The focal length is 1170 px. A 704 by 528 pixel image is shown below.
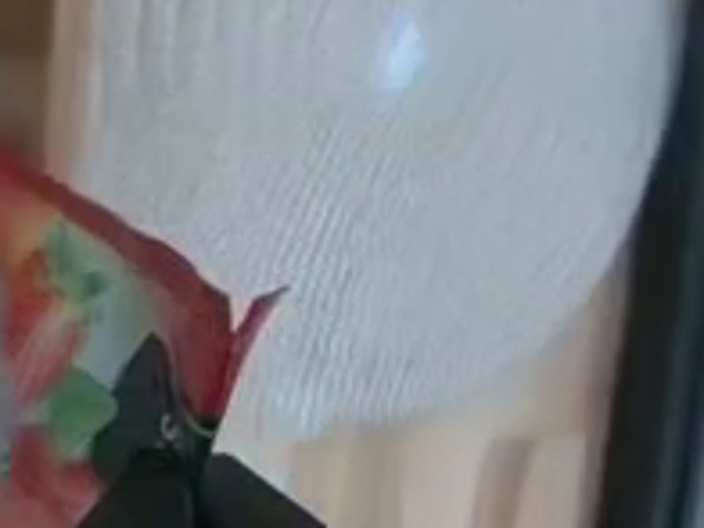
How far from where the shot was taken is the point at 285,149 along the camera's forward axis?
293mm

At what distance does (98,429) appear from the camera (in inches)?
4.93

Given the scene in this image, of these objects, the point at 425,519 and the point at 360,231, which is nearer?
the point at 360,231

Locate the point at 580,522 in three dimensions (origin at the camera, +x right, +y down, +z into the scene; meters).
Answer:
(0.068, 0.081, 0.386)

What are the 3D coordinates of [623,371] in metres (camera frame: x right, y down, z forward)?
(0.080, 0.033, 0.385)

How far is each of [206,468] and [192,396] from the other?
0.011 m

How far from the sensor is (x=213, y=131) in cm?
28.0

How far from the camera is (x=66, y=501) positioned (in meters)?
0.131

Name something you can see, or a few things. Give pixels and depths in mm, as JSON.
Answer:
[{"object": "round white woven disc", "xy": [396, 34], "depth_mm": 308}]

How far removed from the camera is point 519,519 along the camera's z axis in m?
0.370

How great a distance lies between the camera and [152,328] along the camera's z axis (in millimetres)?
117

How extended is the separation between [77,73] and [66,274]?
0.094 m

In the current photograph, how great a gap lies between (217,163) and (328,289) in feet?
0.155

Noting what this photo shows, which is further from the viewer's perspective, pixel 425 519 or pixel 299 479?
pixel 425 519

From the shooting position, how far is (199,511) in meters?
0.091

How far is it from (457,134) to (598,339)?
9.0 cm

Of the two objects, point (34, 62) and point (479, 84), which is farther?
point (479, 84)

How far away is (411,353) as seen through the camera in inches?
12.84
